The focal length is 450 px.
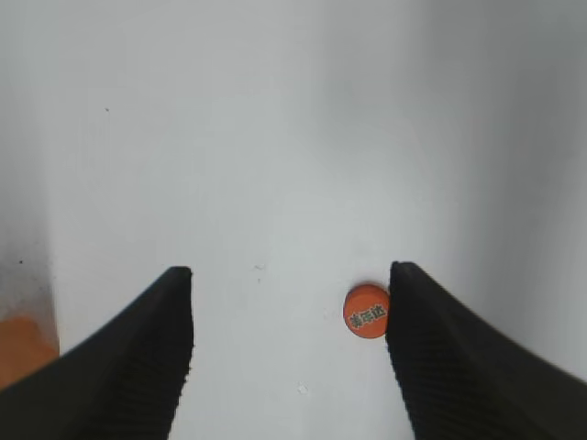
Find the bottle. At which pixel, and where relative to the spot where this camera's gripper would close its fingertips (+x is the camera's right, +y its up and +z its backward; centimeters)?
(20, 352), offset (-18.8, -7.7, -19.1)

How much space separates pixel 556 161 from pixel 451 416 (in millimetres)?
199

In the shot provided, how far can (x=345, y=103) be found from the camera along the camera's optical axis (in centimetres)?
25.6

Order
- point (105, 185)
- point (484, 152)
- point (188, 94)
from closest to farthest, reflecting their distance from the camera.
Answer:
point (484, 152)
point (188, 94)
point (105, 185)

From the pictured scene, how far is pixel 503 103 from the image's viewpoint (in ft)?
0.77

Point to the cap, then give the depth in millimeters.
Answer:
(366, 313), 272 millimeters

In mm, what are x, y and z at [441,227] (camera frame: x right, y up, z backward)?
(83, -14, -257)

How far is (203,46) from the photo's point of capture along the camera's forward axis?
0.883ft

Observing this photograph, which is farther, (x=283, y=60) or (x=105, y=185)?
(x=105, y=185)

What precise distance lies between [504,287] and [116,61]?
0.885ft

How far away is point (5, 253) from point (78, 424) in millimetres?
338

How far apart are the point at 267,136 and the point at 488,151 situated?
0.408 ft

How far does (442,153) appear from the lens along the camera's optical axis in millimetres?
248

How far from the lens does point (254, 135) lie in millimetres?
273

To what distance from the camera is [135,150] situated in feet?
0.97

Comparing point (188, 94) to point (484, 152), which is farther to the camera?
point (188, 94)

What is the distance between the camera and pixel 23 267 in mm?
337

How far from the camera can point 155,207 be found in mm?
300

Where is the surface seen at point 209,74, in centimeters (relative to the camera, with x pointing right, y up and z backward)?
(-5.2, 7.8, -27.2)
